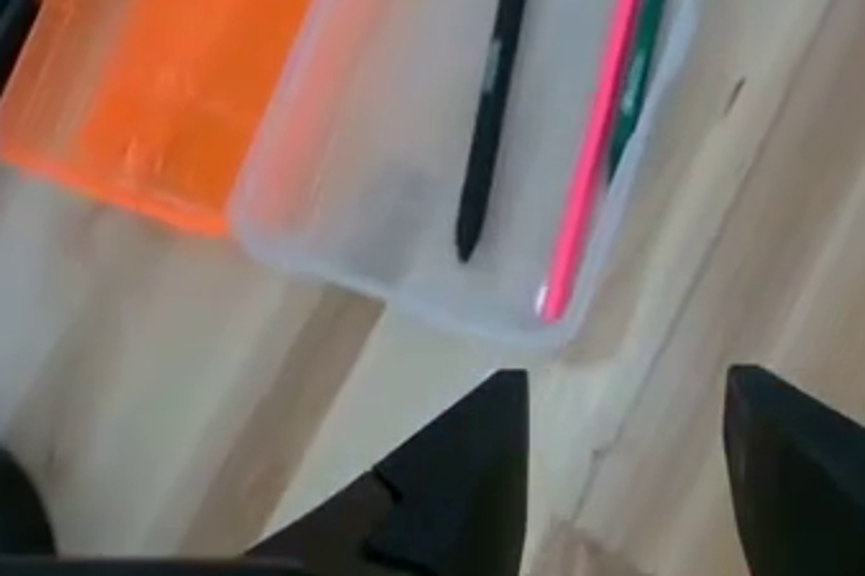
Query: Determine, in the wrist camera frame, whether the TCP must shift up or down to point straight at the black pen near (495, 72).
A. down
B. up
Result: B
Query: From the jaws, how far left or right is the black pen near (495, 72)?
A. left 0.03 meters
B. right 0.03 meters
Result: A
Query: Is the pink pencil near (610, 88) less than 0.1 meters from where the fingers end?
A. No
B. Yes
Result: A
